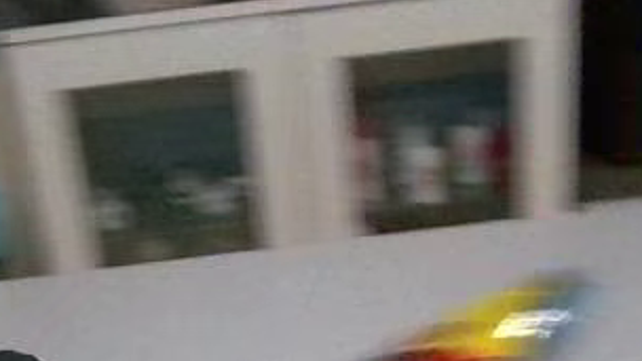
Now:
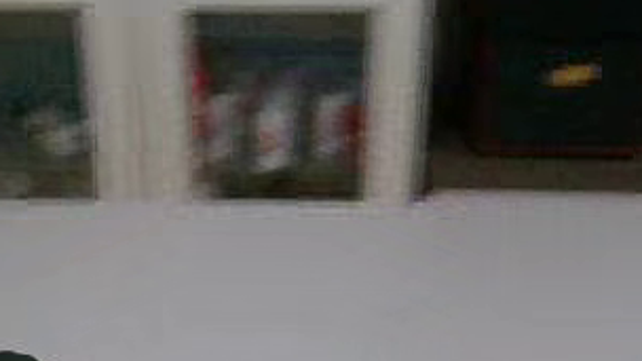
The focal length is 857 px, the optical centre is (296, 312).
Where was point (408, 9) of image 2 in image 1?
[549, 35]
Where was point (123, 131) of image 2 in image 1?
[282, 185]
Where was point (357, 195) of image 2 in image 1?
[510, 219]
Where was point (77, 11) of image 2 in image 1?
[235, 74]
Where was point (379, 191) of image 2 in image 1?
[532, 211]
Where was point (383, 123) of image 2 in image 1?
[532, 146]
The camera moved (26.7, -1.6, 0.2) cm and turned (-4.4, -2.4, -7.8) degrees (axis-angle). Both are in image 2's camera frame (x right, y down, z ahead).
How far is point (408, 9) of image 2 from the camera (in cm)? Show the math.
Match in image 1: (549, 35)
Lens distortion: small
Corrected for the turn = (549, 35) rotated by (4.4, 2.4, 7.8) degrees = (637, -3)
Disparity in x = 637 - 408 = 229 px
Pixels from centre = 637 - 296 = 341 px
Depth = (focal length * move right - pixels from centre * move ahead) / disparity = (857 * 26.7 - 341 * 0.2) / 229 = (22881.9 - 68.2) / 229 = 22813.7 / 229 = 99.6 cm
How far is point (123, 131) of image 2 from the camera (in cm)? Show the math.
Match in image 1: (282, 185)
Lens distortion: small
Corrected for the turn = (282, 185) rotated by (4.4, 2.4, 7.8) degrees = (340, 119)
Disparity in x = 340 - 123 = 217 px
Pixels from centre = 340 - 296 = 44 px
Depth = (focal length * move right - pixels from centre * move ahead) / disparity = (857 * 26.7 - 44 * 0.2) / 217 = (22881.9 - 8.8) / 217 = 22873.1 / 217 = 105.4 cm
